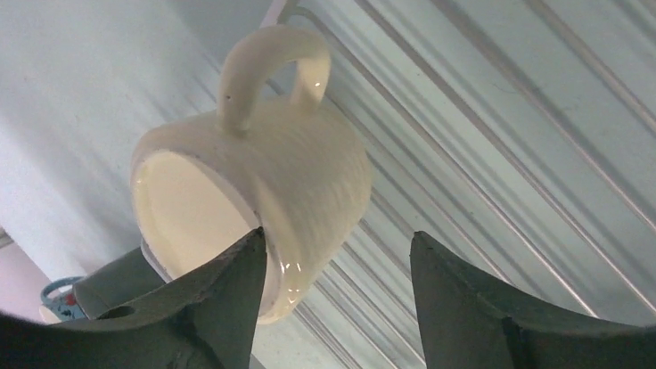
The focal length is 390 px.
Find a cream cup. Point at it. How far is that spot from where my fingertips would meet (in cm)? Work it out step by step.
Where the fingertips would meet: pixel (337, 238), depth ≈ 14.9 cm
Cream cup: pixel (300, 168), depth ≈ 16.5 cm
Forward = object depth - fingertip depth = 16.5 - 14.9 = 1.6 cm
Right of the fingertips ≈ -1.6 cm
Down from the fingertips ≈ -2.8 cm
Distance = √(forward² + right² + down²) = √(1.6² + (-1.6)² + (-2.8)²) = 3.6 cm
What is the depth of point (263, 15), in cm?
25.4
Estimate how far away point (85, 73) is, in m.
0.387
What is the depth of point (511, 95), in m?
0.201
